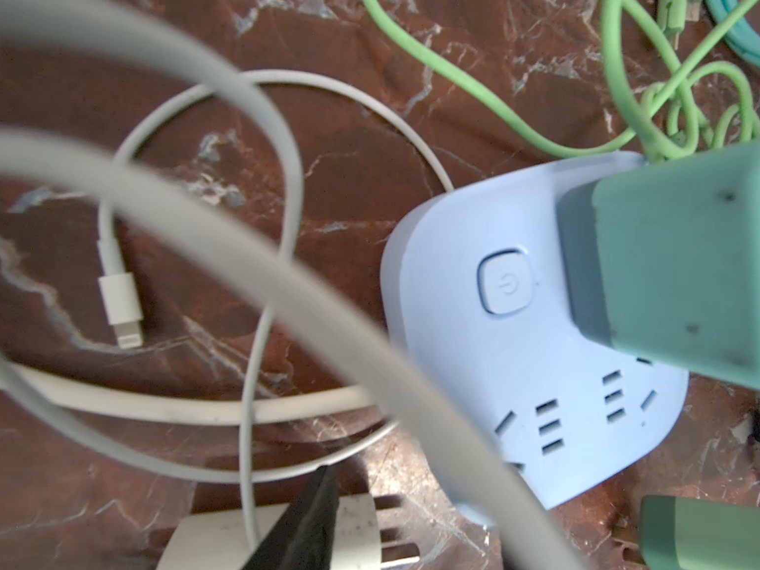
The blue socket strip at (x=524, y=360) lies at roughly 9.5 cm from the camera.
Compared with the fingertips, the blue socket strip at (x=524, y=360) sits off to the side by 3.2 cm to the right.
Aligning the fingers with the blue socket strip at (x=524, y=360), as seen in the wrist camera, takes a vertical move of 2.9 cm up.
